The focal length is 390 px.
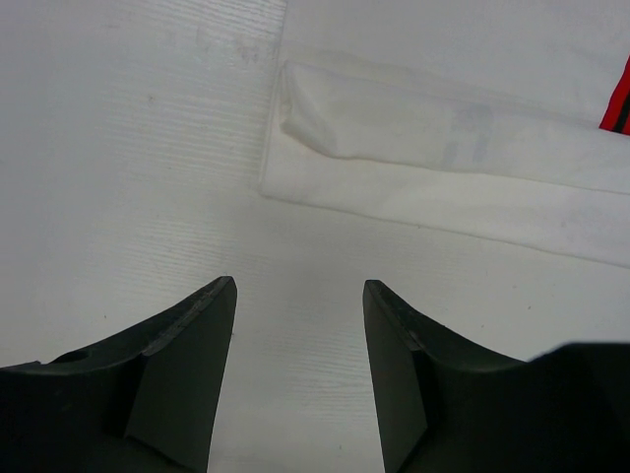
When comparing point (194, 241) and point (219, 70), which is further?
point (194, 241)

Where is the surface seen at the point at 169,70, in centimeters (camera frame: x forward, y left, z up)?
(21.8, 8.0, 9.8)

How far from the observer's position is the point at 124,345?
0.08 metres

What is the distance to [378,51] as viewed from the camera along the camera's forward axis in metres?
0.23

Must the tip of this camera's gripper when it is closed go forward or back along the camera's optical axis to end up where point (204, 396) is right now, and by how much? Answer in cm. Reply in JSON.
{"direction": "back", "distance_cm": 3.7}

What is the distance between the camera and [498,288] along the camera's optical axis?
0.29 metres

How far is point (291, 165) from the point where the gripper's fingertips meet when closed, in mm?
113

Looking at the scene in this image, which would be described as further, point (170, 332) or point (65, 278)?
point (65, 278)

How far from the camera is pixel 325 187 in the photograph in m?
0.25

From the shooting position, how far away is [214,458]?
311 millimetres

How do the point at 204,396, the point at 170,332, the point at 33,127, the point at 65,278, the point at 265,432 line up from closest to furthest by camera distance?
the point at 170,332 < the point at 204,396 < the point at 33,127 < the point at 65,278 < the point at 265,432

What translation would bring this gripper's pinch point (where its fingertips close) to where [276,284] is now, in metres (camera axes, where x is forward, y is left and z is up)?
(0.117, 0.018, -0.012)

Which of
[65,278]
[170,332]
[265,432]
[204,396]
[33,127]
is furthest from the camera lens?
[265,432]

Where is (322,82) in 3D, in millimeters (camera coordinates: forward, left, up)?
(227, -7, 95)

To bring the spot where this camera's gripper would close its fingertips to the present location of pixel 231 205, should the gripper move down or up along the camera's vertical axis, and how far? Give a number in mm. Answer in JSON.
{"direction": "up", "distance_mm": 41}

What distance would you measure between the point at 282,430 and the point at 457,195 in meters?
0.23

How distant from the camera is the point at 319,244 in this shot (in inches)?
10.25

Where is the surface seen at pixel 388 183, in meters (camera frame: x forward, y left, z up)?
(0.251, -0.051, 0.038)

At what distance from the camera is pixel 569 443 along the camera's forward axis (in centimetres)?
3.6

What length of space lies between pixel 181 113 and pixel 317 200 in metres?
0.10

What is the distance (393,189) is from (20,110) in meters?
0.23

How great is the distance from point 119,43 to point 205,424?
8.08 inches

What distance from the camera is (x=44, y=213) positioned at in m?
0.24

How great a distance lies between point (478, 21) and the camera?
0.739 ft

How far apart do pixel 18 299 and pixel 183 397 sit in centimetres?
22.5

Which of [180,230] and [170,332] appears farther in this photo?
[180,230]

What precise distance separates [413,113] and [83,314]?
255mm
